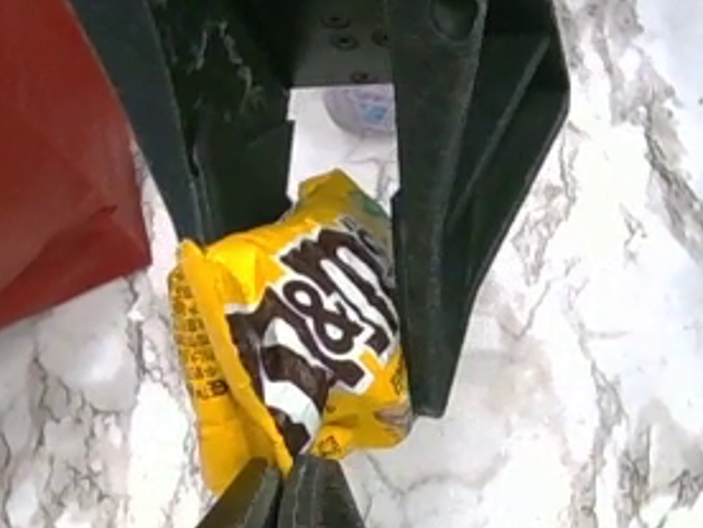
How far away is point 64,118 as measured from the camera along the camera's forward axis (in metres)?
0.414

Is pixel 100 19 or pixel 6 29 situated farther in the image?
pixel 6 29

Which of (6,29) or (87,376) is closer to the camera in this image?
(6,29)

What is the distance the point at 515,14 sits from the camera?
19.8 cm

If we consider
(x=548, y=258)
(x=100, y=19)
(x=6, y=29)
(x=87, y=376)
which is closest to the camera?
(x=100, y=19)

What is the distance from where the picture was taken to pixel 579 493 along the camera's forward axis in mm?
467

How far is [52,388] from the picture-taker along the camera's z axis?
18.46 inches

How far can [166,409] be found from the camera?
0.469 m

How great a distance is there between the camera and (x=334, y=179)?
20.4 cm

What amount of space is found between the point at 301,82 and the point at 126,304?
0.908 feet

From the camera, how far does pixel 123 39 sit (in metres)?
0.186

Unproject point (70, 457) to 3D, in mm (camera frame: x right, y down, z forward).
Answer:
(-130, 90, 454)

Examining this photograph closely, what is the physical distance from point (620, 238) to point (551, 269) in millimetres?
44

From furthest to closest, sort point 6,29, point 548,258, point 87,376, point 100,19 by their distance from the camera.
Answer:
point 548,258, point 87,376, point 6,29, point 100,19

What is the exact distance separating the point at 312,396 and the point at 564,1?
51.0 cm

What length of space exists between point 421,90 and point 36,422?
1.134 feet

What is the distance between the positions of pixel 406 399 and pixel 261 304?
36mm

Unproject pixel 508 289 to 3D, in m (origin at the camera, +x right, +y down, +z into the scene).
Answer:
(0.080, 0.014, 0.515)

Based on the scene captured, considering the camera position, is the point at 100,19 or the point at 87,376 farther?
the point at 87,376

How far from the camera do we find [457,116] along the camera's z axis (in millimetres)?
172

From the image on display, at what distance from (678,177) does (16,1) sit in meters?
0.356

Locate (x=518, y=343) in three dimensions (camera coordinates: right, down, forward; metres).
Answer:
(0.083, 0.040, 0.501)

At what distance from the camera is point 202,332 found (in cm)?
15.0
